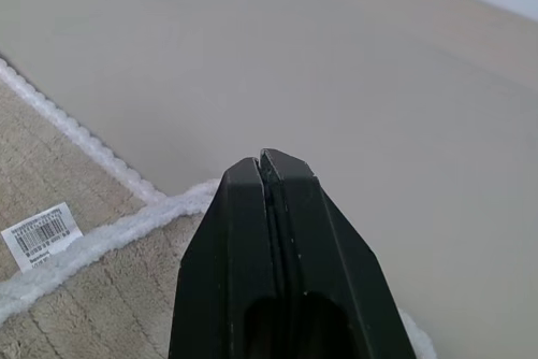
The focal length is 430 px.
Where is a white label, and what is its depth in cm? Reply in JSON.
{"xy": [42, 233], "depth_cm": 17.0}
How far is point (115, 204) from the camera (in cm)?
18.9
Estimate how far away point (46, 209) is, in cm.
18.1
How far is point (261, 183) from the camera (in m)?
0.078
